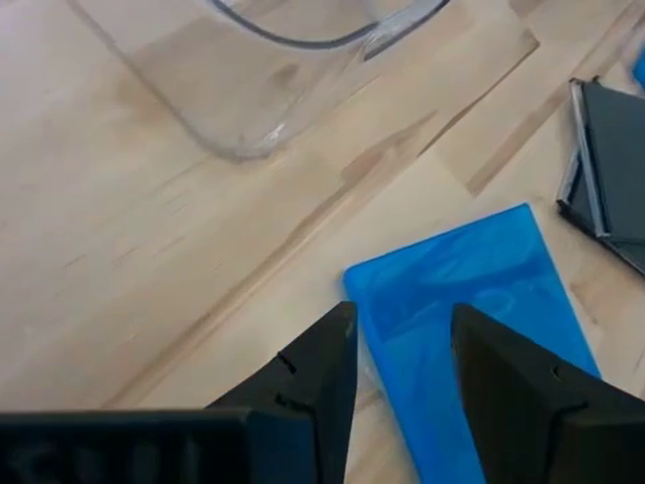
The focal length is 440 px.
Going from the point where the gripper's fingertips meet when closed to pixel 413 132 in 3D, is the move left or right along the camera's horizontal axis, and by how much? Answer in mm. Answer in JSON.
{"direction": "right", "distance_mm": 34}

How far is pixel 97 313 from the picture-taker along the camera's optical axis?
0.616 ft

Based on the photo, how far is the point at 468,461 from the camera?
0.219 m

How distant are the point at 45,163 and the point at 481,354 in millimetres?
195

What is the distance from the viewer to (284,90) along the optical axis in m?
0.242

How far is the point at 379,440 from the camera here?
0.210m

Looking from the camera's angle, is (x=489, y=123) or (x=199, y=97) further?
(x=489, y=123)

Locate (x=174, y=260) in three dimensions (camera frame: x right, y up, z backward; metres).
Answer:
(-0.066, -0.008, -0.202)

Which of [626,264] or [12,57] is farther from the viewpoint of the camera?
[626,264]

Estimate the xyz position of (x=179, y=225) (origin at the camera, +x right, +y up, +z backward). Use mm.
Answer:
(-65, 8, -207)

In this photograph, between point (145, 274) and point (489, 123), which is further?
point (489, 123)

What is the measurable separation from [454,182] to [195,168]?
0.493 feet

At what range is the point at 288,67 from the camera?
24.7cm

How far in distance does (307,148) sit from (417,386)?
0.139 meters

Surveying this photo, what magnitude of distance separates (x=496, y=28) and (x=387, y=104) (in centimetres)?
12.6

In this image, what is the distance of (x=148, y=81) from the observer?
219 millimetres

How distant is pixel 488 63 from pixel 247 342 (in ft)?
0.818

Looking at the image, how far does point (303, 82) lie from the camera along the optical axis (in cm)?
24.7

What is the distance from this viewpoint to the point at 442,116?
274 millimetres

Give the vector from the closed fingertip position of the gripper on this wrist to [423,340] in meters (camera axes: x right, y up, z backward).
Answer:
(0.033, -0.033, -0.121)

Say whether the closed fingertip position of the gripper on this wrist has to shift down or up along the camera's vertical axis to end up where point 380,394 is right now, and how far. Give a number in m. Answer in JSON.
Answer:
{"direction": "down", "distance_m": 0.057}

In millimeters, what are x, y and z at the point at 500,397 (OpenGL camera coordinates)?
(31, -27, -73)

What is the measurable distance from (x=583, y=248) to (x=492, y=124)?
107mm

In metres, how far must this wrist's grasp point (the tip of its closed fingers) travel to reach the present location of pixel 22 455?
0.083

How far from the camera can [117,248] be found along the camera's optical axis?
196 millimetres
